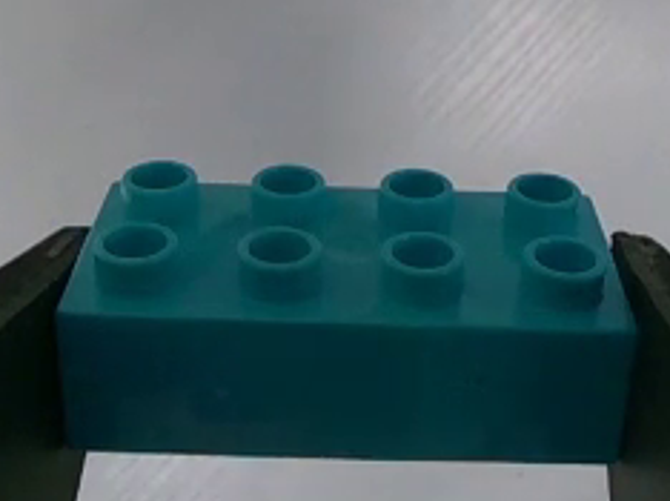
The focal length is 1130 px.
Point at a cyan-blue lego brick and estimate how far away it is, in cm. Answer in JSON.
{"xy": [279, 316], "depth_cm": 12.3}
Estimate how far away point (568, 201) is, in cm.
14.4
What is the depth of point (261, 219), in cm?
14.2
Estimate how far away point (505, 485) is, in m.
0.362
